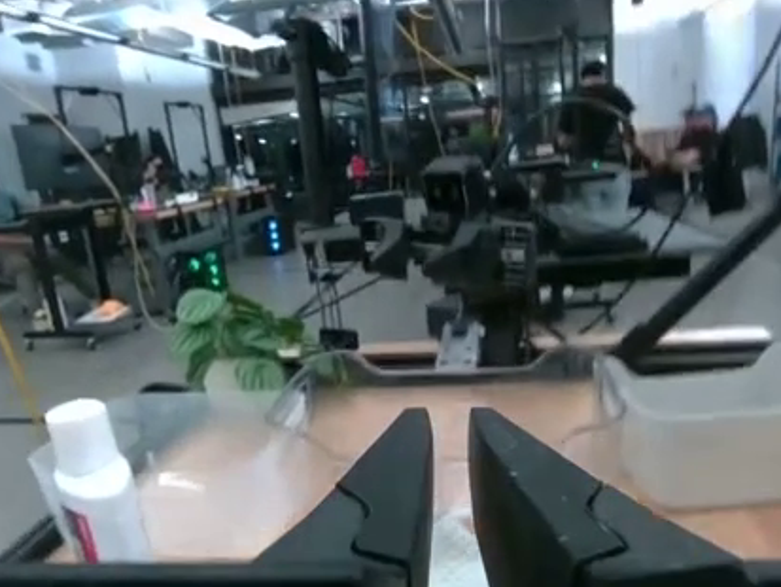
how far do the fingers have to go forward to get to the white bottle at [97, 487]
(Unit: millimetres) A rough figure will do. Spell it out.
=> one hundred thirty-eight millimetres
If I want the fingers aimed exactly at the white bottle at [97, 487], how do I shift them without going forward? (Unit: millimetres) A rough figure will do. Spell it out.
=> one hundred forty-two millimetres left / one hundred eleven millimetres down
